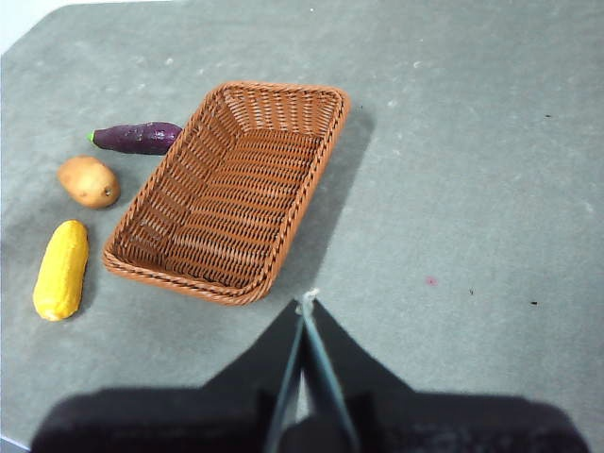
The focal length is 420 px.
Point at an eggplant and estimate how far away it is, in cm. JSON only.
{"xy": [139, 137], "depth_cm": 57.9}
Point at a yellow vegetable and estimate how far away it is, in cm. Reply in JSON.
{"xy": [62, 269], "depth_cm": 47.2}
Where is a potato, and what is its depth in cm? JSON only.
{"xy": [89, 181], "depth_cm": 52.2}
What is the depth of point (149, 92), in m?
0.692
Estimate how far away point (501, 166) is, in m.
0.471
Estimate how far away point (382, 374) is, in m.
0.085
